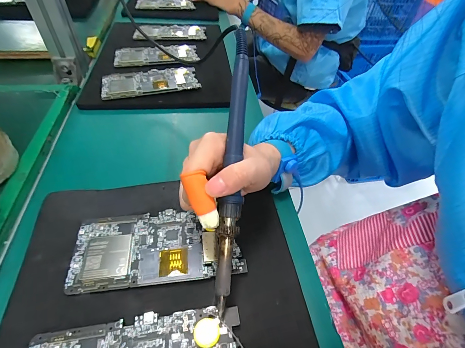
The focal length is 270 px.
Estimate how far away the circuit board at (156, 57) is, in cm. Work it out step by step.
Opposite edges: (114, 58), (196, 53)
Physical size ≈ 16.1 cm
Size in pixels = √((196 − 114)² + (58 − 53)²) = 82 px
Depth = focal length × physical size / size in pixels = 270 × 16.1 / 82 = 53.0 cm
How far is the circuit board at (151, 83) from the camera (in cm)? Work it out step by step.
Opposite edges: (100, 88), (196, 77)
Physical size ≈ 16.3 cm
Size in pixels = √((196 − 100)² + (88 − 77)²) = 97 px
Depth = focal length × physical size / size in pixels = 270 × 16.3 / 97 = 45.4 cm
